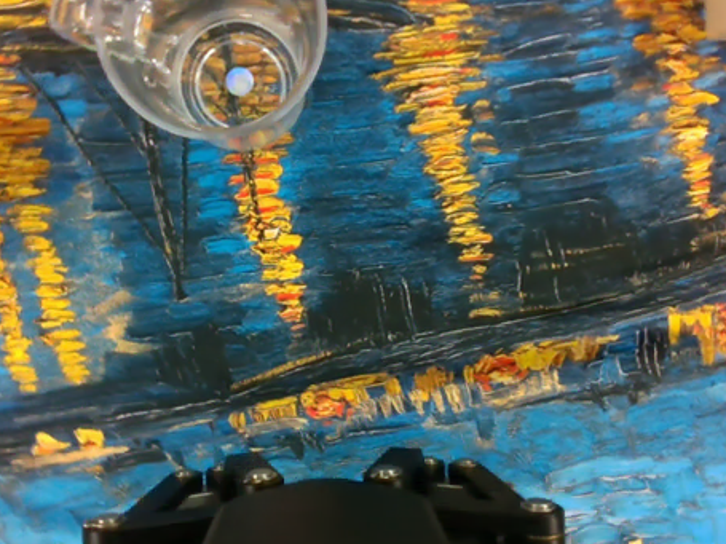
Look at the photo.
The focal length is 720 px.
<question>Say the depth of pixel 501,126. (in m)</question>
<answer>Around 0.421 metres.</answer>
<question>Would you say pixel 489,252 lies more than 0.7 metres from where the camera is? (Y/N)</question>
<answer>N.</answer>
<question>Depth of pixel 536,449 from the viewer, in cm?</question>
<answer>Around 43.4 centimetres.</answer>
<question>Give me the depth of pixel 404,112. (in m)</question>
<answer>Around 0.412 metres.</answer>
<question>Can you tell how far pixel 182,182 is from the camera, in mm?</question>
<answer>Around 407 millimetres.</answer>
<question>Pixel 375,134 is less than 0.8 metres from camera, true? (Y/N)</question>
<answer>Y.</answer>
